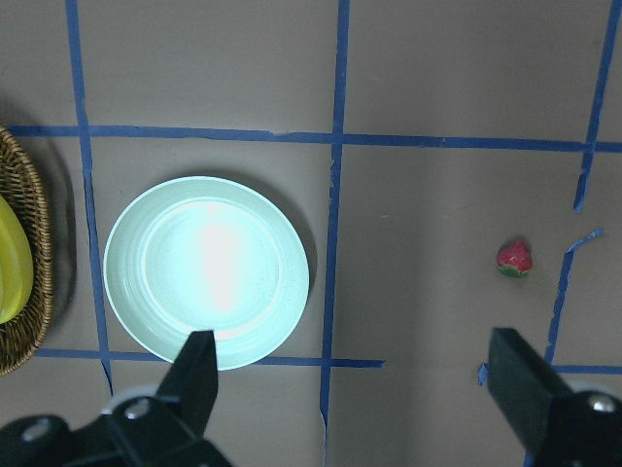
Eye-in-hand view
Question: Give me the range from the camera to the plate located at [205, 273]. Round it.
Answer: Approx. 0.46 m.

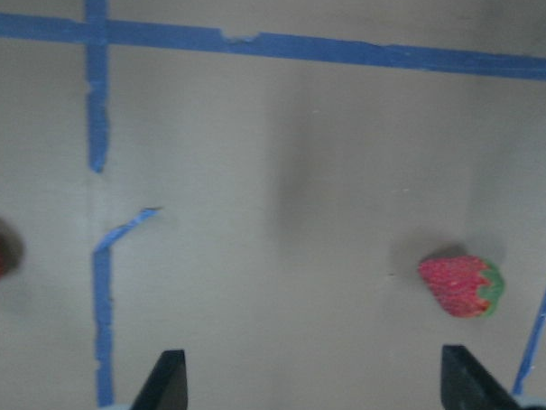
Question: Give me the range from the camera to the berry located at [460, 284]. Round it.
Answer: Approx. 0.20 m.

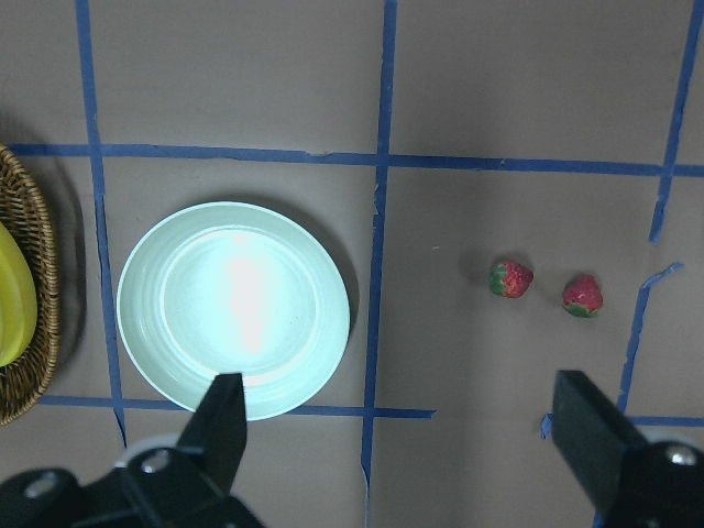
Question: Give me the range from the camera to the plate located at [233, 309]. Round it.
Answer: Approx. 0.46 m.

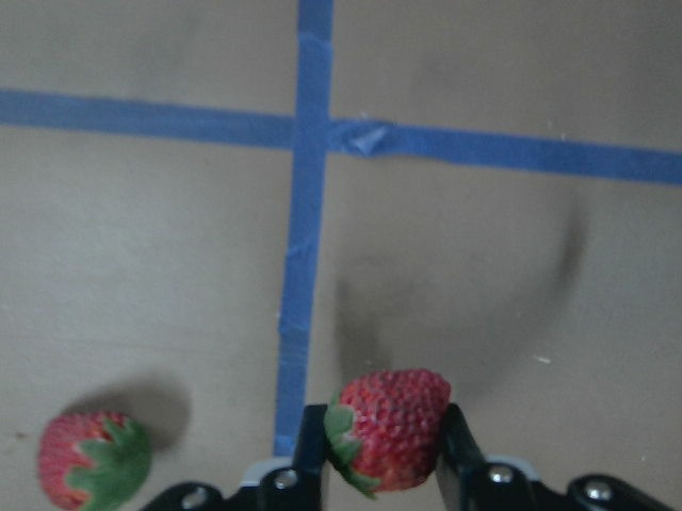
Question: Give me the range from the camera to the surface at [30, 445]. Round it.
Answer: Approx. 0.17 m.

